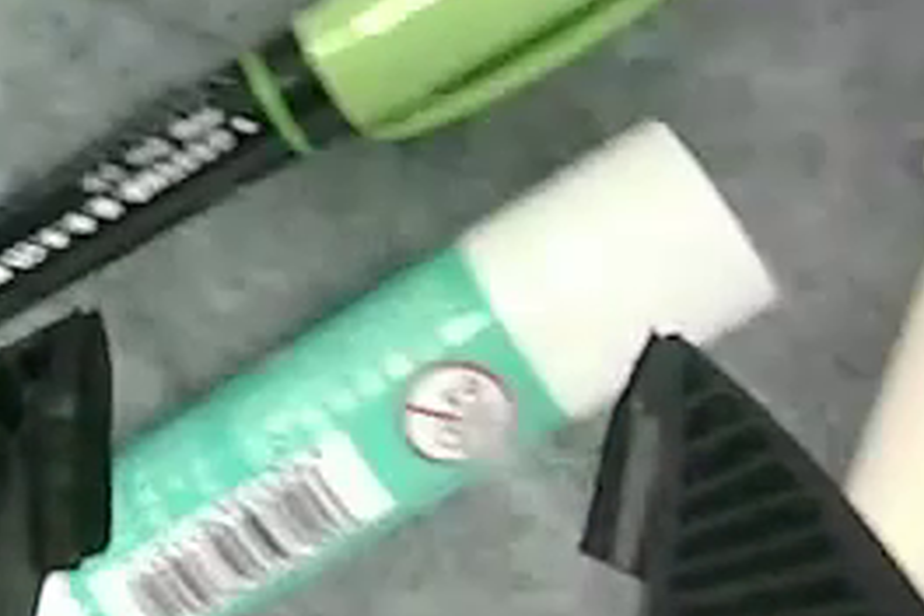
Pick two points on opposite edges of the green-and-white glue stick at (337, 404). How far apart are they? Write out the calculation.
True span ~ 2.0 cm
Endpoints: (297, 340), (409, 519)
Apparent span = sqrt((409 - 297)**2 + (519 - 340)**2) = 211 px
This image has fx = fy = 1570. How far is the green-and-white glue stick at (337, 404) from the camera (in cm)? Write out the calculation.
Depth = focal length * true span / apparent span = 1570 * 2.0 / 211 = 14.9 cm
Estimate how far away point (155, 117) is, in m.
0.15
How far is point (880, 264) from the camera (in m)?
0.16
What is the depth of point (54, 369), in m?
0.12
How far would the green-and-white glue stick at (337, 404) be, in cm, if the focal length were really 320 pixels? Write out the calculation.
Depth = focal length * true span / apparent span = 320 * 2.0 / 211 = 3.0 cm
